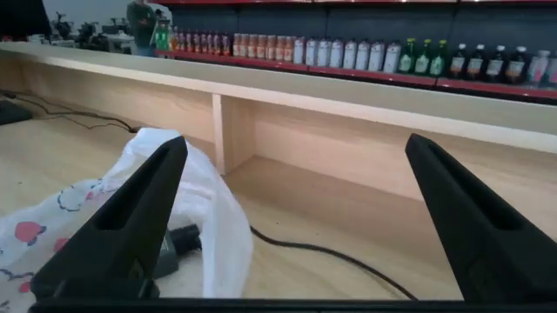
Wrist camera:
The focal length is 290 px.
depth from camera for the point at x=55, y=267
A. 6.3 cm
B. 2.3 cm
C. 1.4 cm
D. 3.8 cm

A.

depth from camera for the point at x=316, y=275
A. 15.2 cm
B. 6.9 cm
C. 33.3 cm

C.

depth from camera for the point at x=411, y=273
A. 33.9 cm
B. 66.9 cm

A.

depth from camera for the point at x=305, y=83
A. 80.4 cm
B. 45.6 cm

B.

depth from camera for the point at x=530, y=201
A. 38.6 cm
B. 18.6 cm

A.

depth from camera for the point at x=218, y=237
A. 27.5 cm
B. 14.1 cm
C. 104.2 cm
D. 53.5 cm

A.

